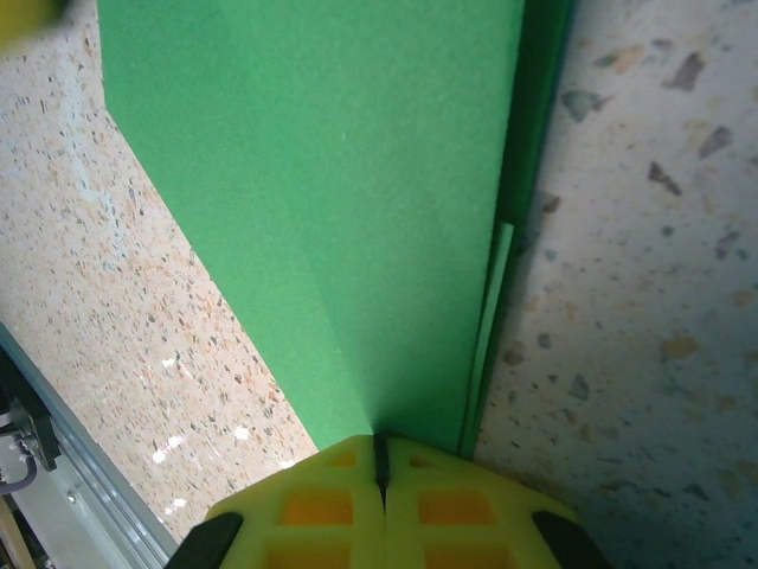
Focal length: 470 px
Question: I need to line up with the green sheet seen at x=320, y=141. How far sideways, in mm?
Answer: left by 10

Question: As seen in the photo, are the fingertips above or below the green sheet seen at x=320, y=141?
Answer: below

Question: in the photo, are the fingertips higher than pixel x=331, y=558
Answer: yes

